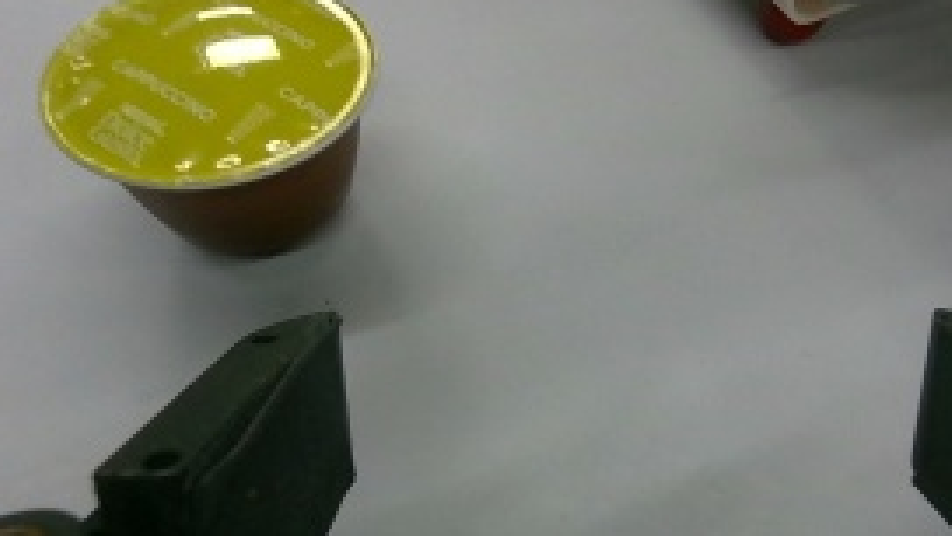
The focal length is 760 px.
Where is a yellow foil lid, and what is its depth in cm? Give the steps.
Position in the image: (211, 78)
Endpoints: (43, 82), (369, 82)
Size in pixels = 369 - 43 = 326 px
Real size: about 5.2 cm
Depth = focal length * real size / size in pixels = 760 * 5.2 / 326 = 12.1 cm
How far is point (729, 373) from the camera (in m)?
0.144
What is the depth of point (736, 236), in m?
0.164
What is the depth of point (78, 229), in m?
0.149
